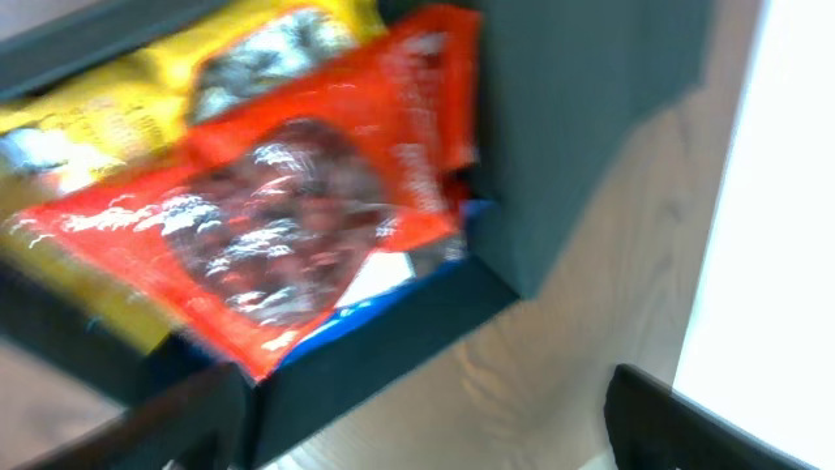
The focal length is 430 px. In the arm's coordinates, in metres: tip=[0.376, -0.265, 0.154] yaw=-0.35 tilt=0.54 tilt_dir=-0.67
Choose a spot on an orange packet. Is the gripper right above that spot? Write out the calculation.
Orange packet: at (300, 223)
Going straight down, the gripper lands at: (313, 221)
Offset right in the image: about -0.004 m
Offset up in the image: about 0.000 m
Image right, in the arm's axes = (cos(yaw), sin(yaw)) = (cos(-0.35), sin(-0.35)) = (0.939, -0.343)
Image up, in the arm's axes = (-sin(yaw), cos(yaw)) = (0.343, 0.939)
Move = offset right * image right + offset up * image up = -0.004 * (0.939, -0.343) + 0.000 * (0.343, 0.939) = (-0.004, 0.001) m
Target = tip + move = (0.376, -0.265) + (-0.004, 0.001) = (0.372, -0.264) m
Distance to move = sqrt((-0.004)^2 + 0.001^2) = 0.004 m
Lined up (within 0.02 m)? 0.004 < 0.02, so yes
